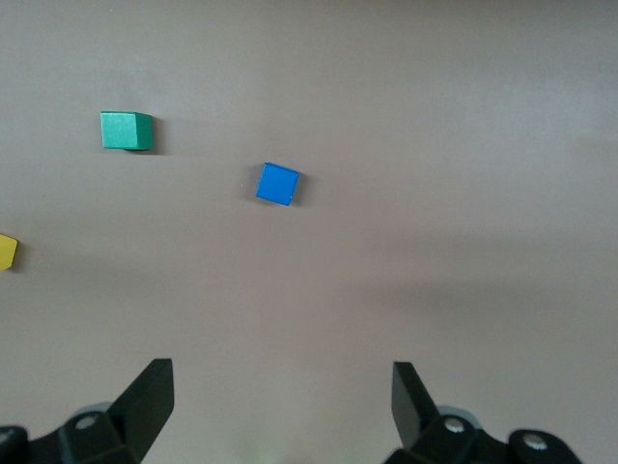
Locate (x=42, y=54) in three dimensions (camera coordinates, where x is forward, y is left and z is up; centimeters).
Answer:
(53.0, 38.4, 25.6)

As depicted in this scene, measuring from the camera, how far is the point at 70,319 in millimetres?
617

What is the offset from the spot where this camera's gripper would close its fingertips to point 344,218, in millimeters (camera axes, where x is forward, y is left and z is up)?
(419, -62, 83)

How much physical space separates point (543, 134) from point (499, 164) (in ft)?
0.251

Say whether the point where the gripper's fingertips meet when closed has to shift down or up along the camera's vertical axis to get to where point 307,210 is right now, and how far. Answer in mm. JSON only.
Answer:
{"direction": "up", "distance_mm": 96}

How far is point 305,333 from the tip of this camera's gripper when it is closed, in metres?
0.472

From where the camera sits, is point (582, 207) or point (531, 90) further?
point (582, 207)

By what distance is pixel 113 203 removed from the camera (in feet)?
1.889

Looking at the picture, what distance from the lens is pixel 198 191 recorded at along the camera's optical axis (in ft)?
1.878

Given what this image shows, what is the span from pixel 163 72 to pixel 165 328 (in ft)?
1.311

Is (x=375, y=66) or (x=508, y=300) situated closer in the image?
(x=375, y=66)

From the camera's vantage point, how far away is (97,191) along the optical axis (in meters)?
0.572

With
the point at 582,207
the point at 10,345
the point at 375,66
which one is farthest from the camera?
the point at 10,345

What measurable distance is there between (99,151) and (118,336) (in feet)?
0.999

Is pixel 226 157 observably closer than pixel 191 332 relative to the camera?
Yes

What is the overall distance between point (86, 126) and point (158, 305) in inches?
11.70

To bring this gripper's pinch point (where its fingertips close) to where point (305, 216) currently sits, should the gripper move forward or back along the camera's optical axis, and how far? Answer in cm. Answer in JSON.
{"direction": "forward", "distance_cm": 41.8}

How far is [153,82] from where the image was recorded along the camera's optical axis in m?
0.539

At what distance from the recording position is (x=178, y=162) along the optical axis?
22.17 inches

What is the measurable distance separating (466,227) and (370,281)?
0.572ft

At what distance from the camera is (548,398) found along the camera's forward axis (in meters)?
0.653

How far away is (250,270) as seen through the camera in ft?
1.968

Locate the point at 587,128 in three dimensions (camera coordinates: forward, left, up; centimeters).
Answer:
(55.7, -41.5, 15.9)

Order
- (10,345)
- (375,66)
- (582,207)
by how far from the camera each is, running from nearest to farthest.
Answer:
1. (375,66)
2. (582,207)
3. (10,345)

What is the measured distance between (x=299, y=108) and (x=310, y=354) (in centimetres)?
39.6

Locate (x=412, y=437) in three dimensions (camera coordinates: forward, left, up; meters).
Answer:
(0.124, -0.034, -0.068)

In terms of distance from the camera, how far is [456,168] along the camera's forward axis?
568 millimetres
